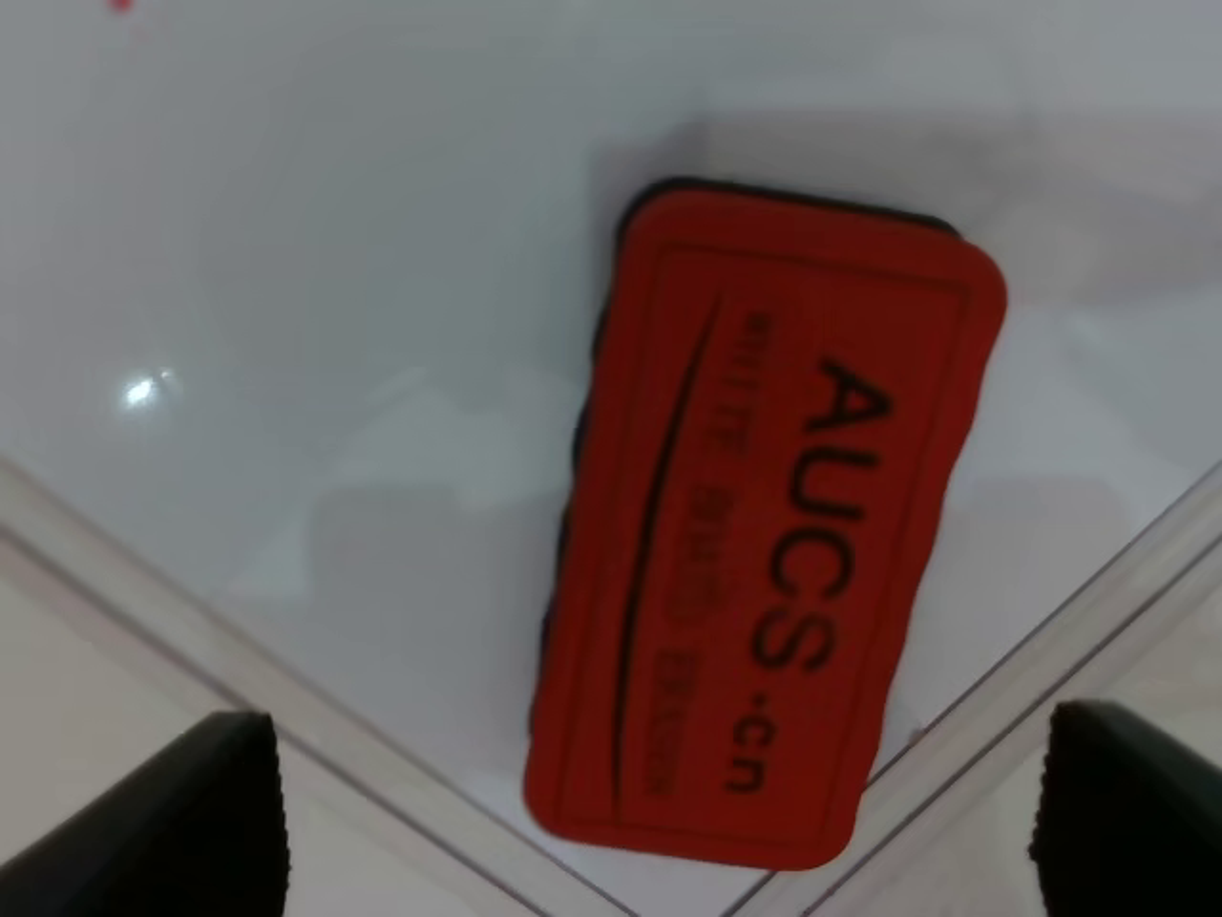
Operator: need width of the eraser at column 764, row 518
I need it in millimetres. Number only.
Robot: 55
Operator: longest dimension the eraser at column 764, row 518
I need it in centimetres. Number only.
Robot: 11.0
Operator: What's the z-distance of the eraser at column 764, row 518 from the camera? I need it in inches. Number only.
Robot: 6.9
